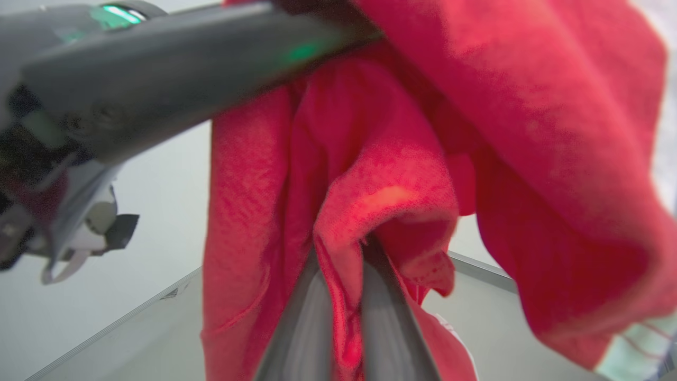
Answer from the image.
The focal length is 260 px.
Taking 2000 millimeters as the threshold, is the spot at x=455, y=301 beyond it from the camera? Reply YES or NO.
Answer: NO
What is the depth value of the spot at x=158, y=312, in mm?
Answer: Maybe 585 millimeters.
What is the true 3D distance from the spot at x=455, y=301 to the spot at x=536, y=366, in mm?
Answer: ~195 millimeters
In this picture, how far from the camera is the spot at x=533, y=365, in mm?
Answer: The depth is 513 millimeters.
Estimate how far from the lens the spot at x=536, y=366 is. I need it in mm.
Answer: Approximately 509 millimeters.
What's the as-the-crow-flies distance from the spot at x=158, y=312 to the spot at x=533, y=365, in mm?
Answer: My estimate is 824 millimeters.
